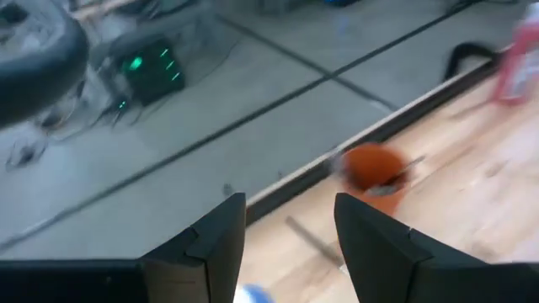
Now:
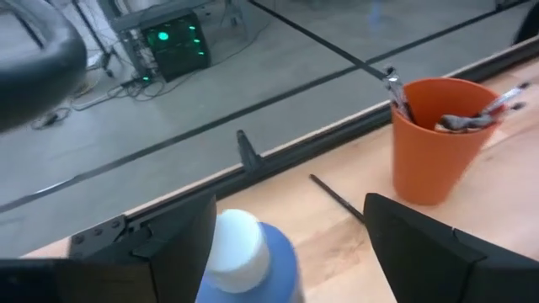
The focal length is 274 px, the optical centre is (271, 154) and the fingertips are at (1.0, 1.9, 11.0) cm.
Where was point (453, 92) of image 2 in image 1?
[375, 161]
